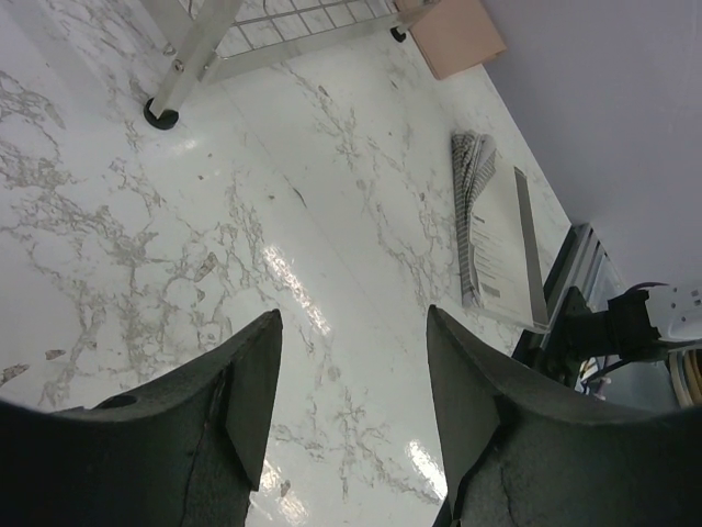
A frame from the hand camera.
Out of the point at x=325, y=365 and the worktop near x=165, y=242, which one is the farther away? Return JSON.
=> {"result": "point at x=325, y=365"}
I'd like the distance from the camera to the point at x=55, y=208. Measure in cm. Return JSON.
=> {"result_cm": 26.1}
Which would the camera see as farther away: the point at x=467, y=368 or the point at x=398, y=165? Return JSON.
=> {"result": "point at x=398, y=165"}
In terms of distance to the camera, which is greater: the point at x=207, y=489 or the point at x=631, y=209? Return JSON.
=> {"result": "point at x=631, y=209"}
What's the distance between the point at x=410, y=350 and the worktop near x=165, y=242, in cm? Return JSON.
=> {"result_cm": 24.6}
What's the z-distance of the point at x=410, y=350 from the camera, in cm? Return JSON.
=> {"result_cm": 42.4}
